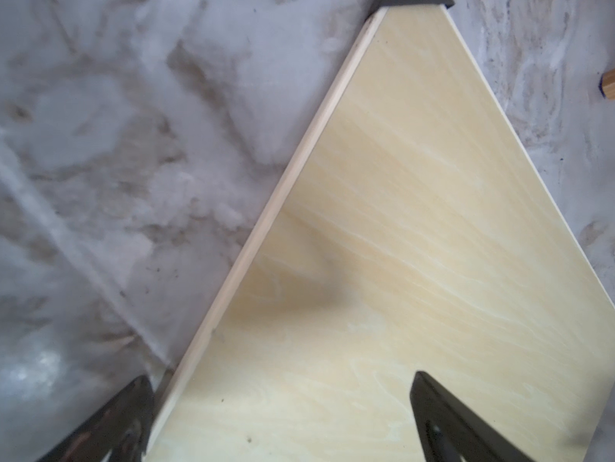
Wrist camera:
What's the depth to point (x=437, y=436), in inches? About 3.2in.
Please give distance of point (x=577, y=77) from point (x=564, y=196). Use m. Around 0.082m, point to point.
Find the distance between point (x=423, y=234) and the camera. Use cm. About 15.2cm from the camera.
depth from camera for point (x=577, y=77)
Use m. The camera is 0.217m from point (x=577, y=77).
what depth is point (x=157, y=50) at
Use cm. Roughly 8.0cm.
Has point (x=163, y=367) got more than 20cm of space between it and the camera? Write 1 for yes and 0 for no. 0
